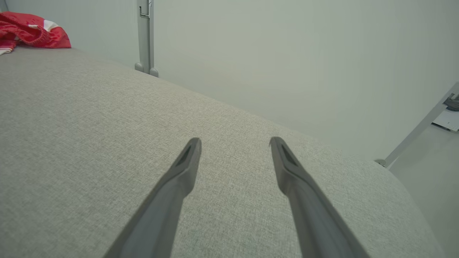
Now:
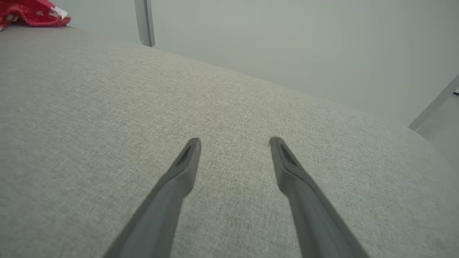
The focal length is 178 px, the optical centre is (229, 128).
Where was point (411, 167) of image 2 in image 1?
[369, 206]
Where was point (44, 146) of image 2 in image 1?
[49, 175]
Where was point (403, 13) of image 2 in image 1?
[376, 60]
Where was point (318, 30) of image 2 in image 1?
[302, 69]
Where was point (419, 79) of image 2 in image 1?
[392, 117]
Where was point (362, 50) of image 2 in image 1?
[341, 89]
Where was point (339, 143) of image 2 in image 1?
hidden
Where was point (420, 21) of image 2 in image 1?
[392, 68]
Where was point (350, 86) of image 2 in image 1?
[331, 119]
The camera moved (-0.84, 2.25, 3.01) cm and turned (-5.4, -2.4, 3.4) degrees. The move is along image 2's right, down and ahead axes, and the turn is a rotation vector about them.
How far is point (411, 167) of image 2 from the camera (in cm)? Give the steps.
Match in image 1: (369, 206)
Lens distortion: too large to triangulate
Depth ≈ 18.0 cm
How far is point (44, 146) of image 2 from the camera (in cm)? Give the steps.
Match in image 1: (49, 175)
Lens distortion: too large to triangulate
Depth ≈ 12.8 cm
